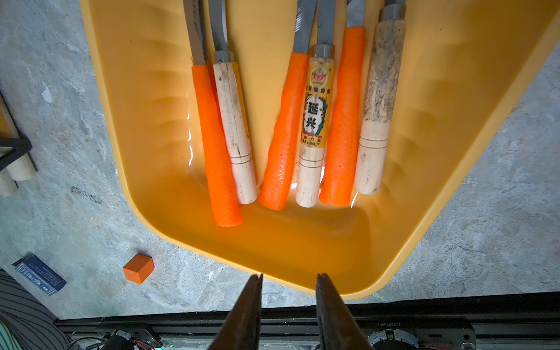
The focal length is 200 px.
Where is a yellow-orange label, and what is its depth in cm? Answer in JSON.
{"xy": [321, 66], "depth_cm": 14.9}
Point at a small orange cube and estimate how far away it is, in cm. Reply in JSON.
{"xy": [138, 267], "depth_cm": 32.5}
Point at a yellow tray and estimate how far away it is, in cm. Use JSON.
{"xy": [479, 47], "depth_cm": 11.7}
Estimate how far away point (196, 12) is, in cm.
16.1
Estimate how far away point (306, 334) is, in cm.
33.9
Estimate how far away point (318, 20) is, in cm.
14.8
